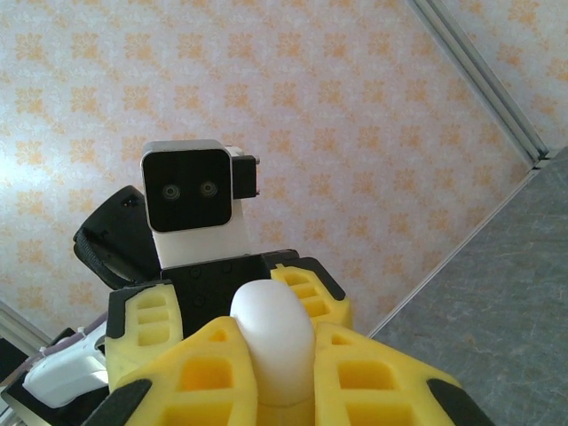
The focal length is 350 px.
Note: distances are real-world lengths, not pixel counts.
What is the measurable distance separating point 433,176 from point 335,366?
0.77m

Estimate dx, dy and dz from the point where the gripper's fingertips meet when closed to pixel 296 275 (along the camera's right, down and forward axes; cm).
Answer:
(0.4, -0.5, 6.8)

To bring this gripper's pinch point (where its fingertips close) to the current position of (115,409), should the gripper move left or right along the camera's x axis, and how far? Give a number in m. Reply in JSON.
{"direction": "left", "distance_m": 0.028}

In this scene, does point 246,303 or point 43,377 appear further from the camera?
point 43,377

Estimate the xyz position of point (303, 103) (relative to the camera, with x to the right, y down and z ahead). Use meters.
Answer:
(0.033, -0.215, 0.700)

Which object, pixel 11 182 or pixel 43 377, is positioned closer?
pixel 43 377

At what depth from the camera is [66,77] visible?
2.080ft

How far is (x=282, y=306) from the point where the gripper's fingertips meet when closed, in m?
0.01

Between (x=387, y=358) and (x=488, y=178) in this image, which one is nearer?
(x=387, y=358)

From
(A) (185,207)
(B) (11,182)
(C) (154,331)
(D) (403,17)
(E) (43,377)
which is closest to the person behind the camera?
(C) (154,331)

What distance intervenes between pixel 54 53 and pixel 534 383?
2.954 ft

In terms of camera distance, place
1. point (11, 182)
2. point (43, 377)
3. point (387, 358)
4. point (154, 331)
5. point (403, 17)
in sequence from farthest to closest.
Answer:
point (403, 17) > point (11, 182) > point (43, 377) > point (154, 331) > point (387, 358)

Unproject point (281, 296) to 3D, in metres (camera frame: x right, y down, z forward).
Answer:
(-0.002, 0.023, 0.091)

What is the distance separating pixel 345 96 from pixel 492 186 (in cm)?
39.8

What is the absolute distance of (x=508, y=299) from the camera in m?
0.53

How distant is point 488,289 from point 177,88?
2.168ft

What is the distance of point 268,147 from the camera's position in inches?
27.64

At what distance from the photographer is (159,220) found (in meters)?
0.17

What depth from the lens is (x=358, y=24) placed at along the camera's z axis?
2.272 feet

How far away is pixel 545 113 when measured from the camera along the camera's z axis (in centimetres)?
68.9

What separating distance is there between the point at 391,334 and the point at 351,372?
0.65 meters

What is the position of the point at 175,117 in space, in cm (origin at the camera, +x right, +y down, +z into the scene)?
(-21.7, -17.9, 66.9)

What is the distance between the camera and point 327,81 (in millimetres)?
700

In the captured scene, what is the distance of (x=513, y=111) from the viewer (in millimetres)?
735

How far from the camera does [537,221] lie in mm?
601

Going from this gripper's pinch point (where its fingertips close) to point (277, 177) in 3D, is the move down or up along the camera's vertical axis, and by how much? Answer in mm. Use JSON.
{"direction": "up", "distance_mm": 103}
